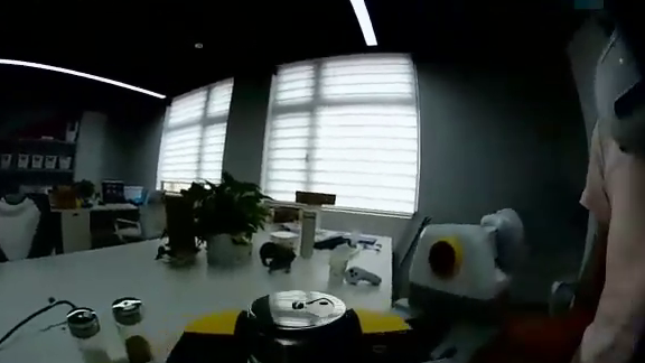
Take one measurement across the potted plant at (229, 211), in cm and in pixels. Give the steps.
Real size ≈ 32.6 cm
Edges: (220, 183), (245, 260)
Size in pixels = √((245 − 220)² + (260 − 183)²) = 81 px
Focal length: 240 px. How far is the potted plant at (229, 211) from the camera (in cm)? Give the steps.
Depth = focal length × real size / size in pixels = 240 × 32.6 / 81 = 96.6 cm
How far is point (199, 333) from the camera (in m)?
0.078
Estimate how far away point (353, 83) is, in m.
2.277
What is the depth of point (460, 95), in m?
1.709
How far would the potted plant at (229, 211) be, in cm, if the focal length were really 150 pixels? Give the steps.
Depth = focal length × real size / size in pixels = 150 × 32.6 / 81 = 60.4 cm
